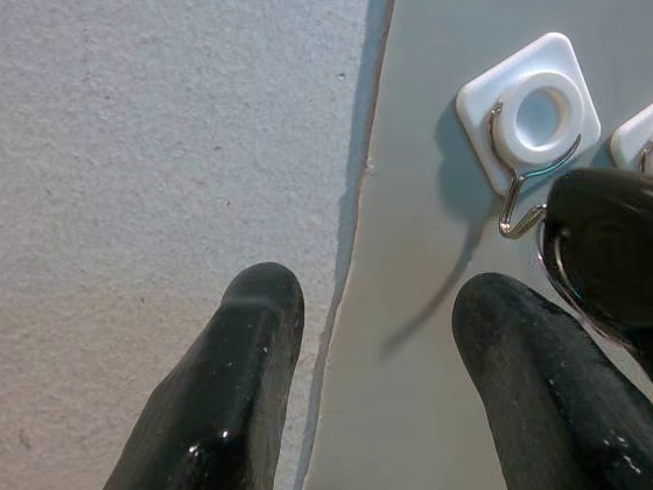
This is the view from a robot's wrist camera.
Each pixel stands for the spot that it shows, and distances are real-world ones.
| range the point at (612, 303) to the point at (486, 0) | 4.0 in |
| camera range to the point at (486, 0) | 5.8 in |
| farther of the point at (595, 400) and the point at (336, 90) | The point at (336, 90) |
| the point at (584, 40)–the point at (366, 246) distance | 4.0 in |
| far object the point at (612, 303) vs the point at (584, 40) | The point at (584, 40) |
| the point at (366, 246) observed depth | 6.5 in |
